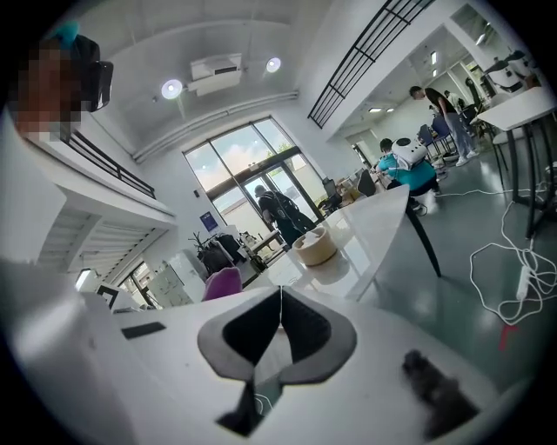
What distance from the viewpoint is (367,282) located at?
265 millimetres

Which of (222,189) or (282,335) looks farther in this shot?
(222,189)

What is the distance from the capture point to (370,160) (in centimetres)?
531.2

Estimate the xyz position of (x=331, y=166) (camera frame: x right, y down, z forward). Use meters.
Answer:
(1.815, -1.973, 4.408)

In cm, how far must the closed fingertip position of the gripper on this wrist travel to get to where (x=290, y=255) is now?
75.9

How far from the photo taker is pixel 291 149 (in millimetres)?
4449

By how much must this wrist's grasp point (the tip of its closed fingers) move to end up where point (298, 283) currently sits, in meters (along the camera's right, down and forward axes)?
(0.072, 0.184, 0.362)

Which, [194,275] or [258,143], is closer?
[194,275]

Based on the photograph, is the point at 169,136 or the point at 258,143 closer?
the point at 169,136

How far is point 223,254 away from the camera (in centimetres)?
253.8

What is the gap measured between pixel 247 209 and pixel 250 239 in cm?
97.3

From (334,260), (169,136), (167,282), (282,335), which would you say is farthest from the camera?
(169,136)

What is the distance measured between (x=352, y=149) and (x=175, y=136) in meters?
6.582

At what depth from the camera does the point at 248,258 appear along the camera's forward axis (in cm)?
311.9

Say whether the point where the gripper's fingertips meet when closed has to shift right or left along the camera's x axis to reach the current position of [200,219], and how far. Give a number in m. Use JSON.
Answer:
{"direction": "left", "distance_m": 2.027}

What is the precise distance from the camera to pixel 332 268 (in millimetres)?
423

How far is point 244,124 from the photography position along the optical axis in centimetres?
410.1

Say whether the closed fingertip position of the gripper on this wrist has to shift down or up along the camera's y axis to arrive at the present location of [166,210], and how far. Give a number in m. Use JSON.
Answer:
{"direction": "up", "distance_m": 0.288}

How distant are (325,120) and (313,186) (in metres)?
2.700

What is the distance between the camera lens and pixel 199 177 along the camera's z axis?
133.95 inches

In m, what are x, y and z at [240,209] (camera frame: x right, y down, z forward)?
(-1.133, -0.314, 3.637)

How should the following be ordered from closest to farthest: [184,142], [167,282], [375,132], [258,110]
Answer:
[167,282]
[184,142]
[258,110]
[375,132]

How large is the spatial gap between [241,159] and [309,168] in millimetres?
2381

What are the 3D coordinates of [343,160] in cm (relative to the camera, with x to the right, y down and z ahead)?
(245.2, -238.6, 464.8)

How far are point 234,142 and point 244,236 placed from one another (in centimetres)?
320.9

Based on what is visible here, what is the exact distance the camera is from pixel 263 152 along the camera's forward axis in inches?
163.34

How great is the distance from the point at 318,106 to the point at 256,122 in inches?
95.79
